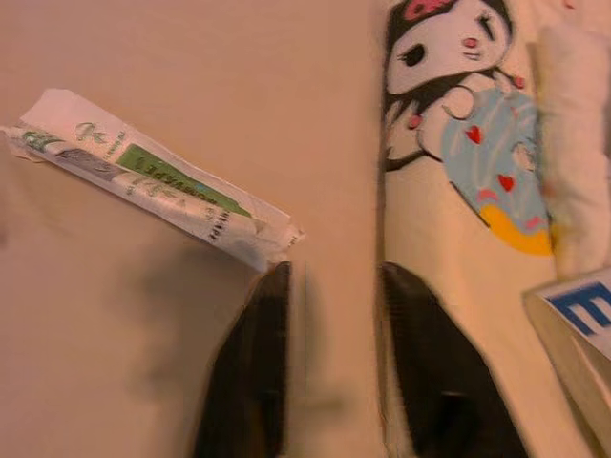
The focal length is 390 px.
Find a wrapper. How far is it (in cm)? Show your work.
Pixel: (154, 181)
Endpoints: (24, 113), (294, 243)
Span in pixels = sqrt((294 - 24)^2 + (243 - 113)^2) = 300 px
Actual span: about 15.6 cm
Depth = focal length * actual span / span in pixels = 390 * 15.6 / 300 = 20.3 cm
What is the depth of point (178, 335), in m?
0.188
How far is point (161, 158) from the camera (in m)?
0.213
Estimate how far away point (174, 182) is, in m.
0.205
